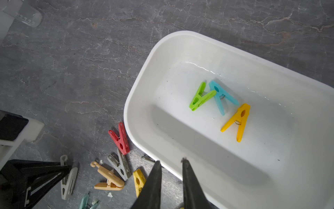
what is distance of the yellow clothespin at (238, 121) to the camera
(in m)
0.187 m
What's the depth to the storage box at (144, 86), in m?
0.177 m
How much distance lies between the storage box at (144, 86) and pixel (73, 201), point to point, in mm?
275 mm
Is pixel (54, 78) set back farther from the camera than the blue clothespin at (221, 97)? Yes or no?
yes
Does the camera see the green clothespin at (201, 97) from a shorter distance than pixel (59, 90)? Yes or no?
yes
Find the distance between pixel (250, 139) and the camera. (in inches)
7.2 in
